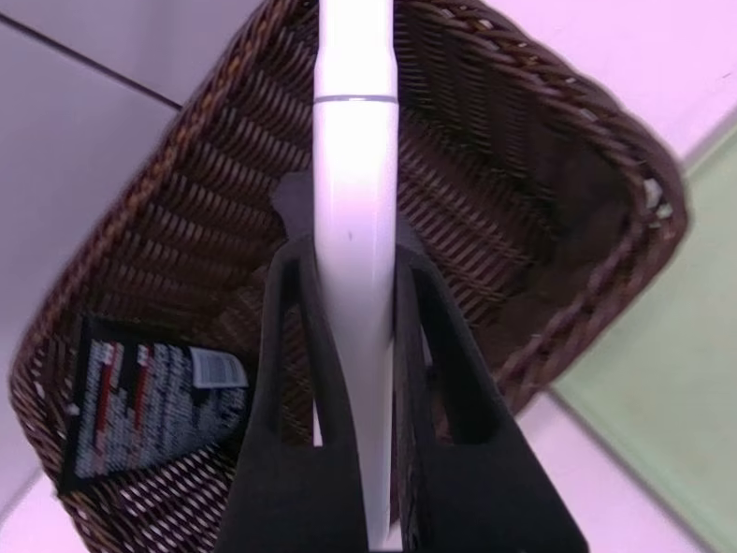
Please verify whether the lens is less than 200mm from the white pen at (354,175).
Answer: Yes.
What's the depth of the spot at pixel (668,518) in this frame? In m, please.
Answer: Around 0.281m.
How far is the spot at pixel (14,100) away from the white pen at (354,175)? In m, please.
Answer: Around 0.172m.
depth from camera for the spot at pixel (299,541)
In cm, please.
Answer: Around 7.0cm.
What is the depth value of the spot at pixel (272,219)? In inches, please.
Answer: Around 13.8in.
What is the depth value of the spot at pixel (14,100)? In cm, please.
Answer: Around 21.7cm.
